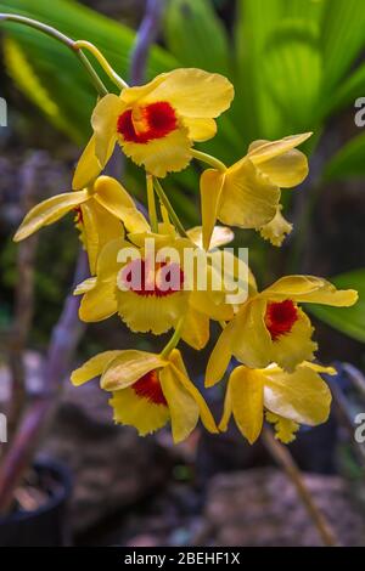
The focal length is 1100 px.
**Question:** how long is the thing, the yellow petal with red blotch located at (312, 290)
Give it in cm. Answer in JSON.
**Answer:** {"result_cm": 3.0}

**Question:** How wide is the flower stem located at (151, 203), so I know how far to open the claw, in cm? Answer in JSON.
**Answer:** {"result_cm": 0.2}

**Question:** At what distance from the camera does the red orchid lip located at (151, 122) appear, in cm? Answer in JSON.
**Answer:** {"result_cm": 35.3}

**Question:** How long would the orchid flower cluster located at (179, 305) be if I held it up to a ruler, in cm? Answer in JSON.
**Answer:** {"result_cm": 12.4}

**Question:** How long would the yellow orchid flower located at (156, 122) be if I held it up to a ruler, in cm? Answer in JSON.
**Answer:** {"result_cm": 5.7}

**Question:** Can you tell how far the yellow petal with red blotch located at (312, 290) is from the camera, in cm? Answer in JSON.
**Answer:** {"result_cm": 36.5}

